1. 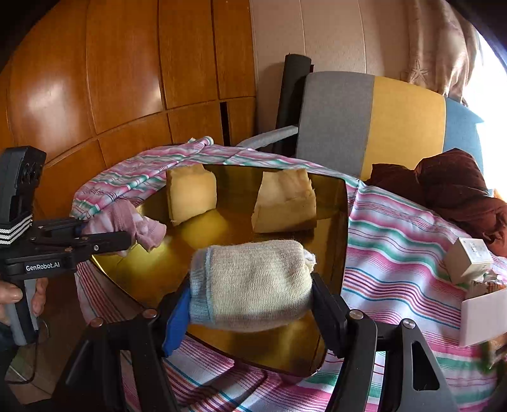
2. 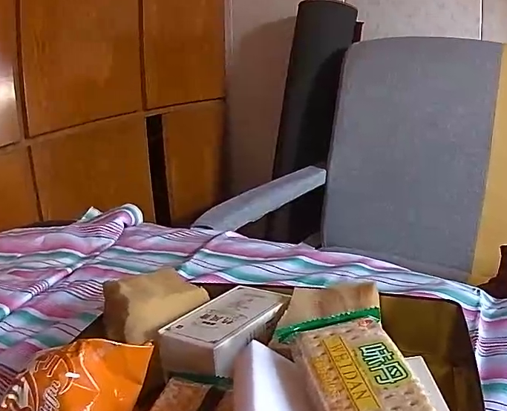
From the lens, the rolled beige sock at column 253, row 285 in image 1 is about 93 mm away.
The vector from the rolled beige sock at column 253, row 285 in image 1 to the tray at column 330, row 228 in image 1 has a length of 199 mm.
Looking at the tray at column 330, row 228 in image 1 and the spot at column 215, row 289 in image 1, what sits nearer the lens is the spot at column 215, row 289 in image 1.
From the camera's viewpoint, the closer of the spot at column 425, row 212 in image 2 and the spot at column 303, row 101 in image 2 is the spot at column 425, row 212 in image 2.
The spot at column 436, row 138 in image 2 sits 957 mm from the camera.
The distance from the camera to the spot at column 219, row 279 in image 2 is 494 mm.
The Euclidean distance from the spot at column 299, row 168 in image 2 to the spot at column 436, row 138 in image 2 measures 391 mm.
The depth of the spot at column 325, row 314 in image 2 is 297 mm.
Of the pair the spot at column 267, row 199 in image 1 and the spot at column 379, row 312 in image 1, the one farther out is the spot at column 267, row 199 in image 1.
